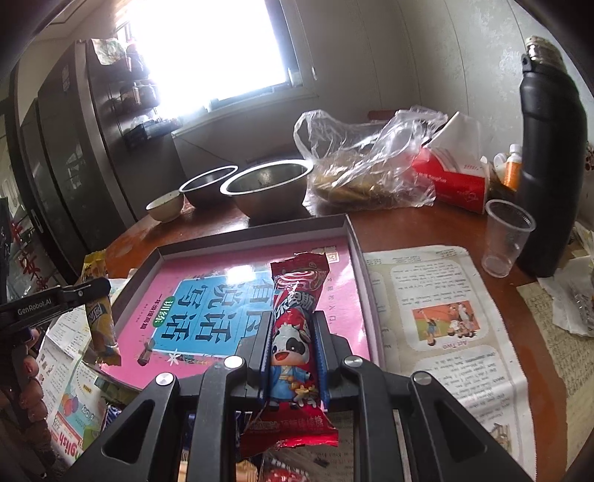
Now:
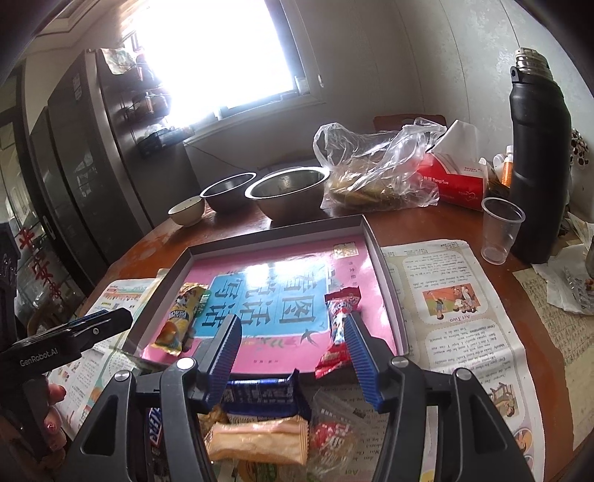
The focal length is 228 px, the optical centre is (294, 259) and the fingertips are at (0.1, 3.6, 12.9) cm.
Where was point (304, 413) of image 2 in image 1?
[255, 459]
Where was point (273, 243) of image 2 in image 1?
[246, 244]
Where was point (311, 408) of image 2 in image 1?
[262, 457]
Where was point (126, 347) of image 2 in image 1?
[88, 357]
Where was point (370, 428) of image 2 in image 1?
[335, 476]
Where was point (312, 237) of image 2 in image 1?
[289, 239]
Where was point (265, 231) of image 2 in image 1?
[239, 231]
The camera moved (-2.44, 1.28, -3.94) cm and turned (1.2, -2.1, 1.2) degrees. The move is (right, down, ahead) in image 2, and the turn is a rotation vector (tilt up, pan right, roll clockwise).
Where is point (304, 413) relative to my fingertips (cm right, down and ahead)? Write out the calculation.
In image 1: (255, 459)
Lens distortion: too large to triangulate
Estimated depth ≈ 13.4 cm
Right of the camera ≈ 0.7 cm
Down from the camera ≈ 10.9 cm
Offset = (right, down, depth) - fingertips = (0.7, 10.9, 13.4) - (0.1, 3.6, 12.9) = (0.6, 7.3, 0.5) cm
Would closing now pinch that exact spot? no
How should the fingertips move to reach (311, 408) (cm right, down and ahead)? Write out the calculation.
In image 1: (262, 457)
Lens distortion: too large to triangulate
Estimated depth ≈ 14.0 cm
Right of the camera ≈ 1.2 cm
Down from the camera ≈ 10.8 cm
Offset = (right, down, depth) - fingertips = (1.2, 10.8, 14.0) - (0.1, 3.6, 12.9) = (1.1, 7.2, 1.1) cm
Would closing now pinch that exact spot? no
